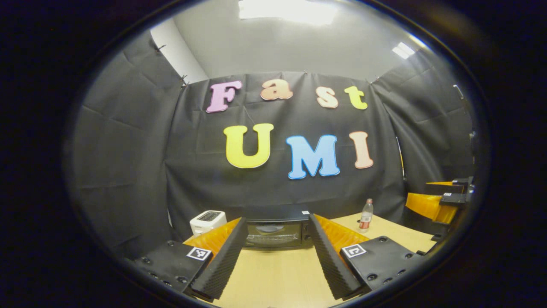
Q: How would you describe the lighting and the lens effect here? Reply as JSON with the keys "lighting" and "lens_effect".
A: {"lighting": "bright ceiling lights overhead", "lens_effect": "strong fisheye distortion with dark corners"}
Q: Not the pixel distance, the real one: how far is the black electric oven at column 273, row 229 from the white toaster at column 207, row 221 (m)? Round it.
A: 0.32 m
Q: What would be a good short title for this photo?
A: Gripper's View of a Tabletop Setup
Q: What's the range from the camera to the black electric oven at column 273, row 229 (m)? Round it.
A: Its depth is about 0.50 m.
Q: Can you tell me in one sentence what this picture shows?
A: A fisheye view from a gripper shows a light wooden table with a black oven-like appliance, a white box-shaped item and a bottle, in front of black sheeting with colourful letters reading "Fast UMI".
